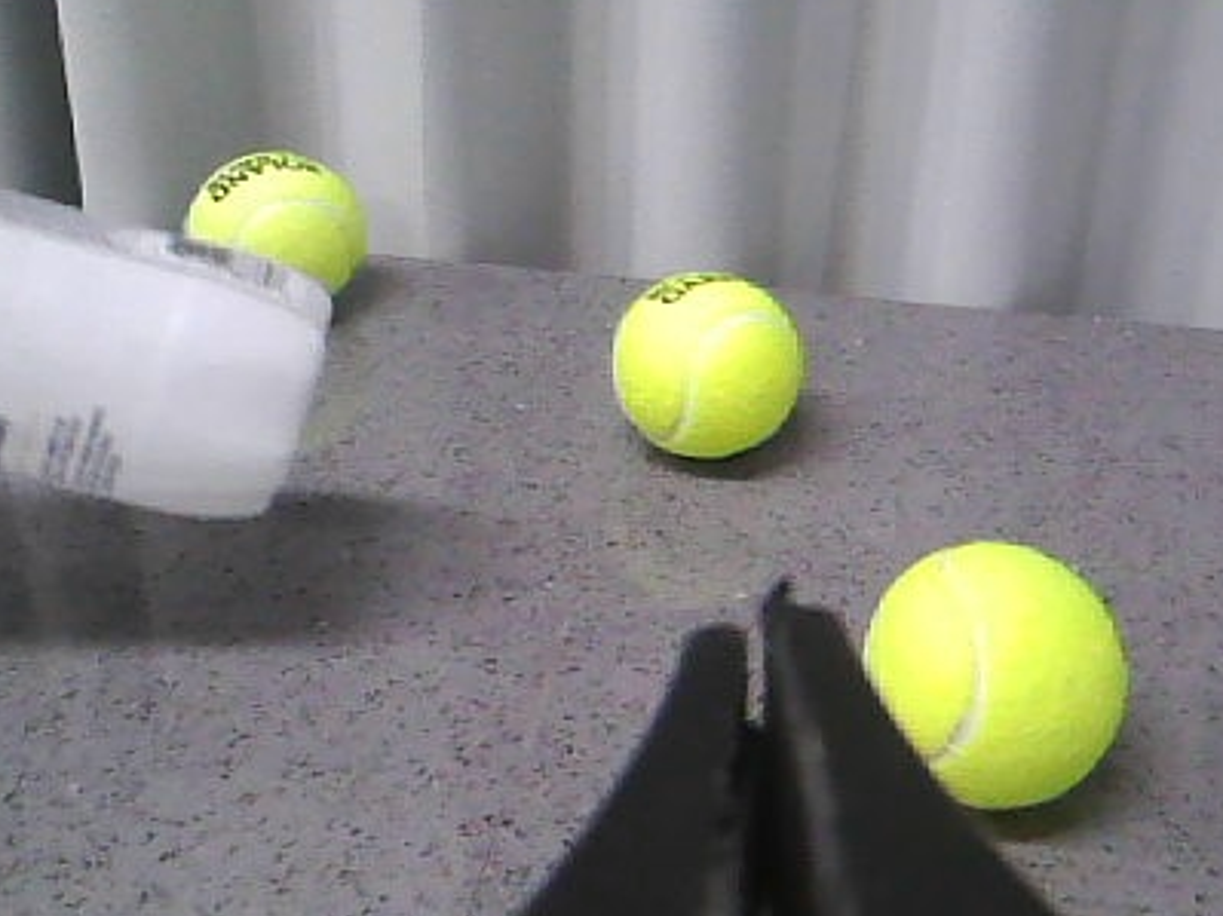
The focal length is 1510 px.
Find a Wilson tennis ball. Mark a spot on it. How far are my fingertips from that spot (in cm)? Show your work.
Where the fingertips would meet: at (777, 731), depth ≈ 11.7 cm
Wilson tennis ball: at (997, 660), depth ≈ 36.8 cm
Ahead = object depth − fingertip depth = 36.8 − 11.7 = 25.1 cm
Right of the fingertips ≈ 6.0 cm
Down from the fingertips ≈ 5.2 cm
Total distance = √(ahead² + right² + down²) = √(25.1² + 6.0² + 5.2²) = 26.3 cm
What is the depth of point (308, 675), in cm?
42.9
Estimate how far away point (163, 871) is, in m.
0.362
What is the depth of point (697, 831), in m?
0.083
